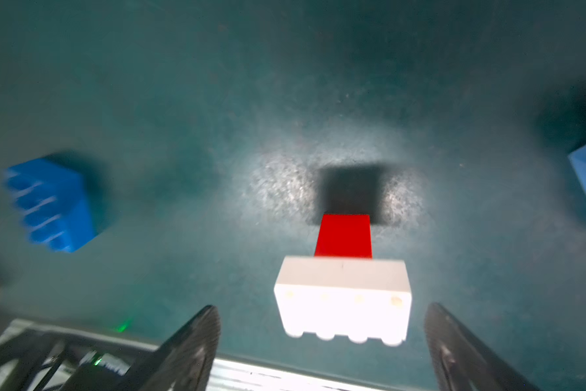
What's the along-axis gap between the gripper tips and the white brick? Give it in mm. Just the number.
12
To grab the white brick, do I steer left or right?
right
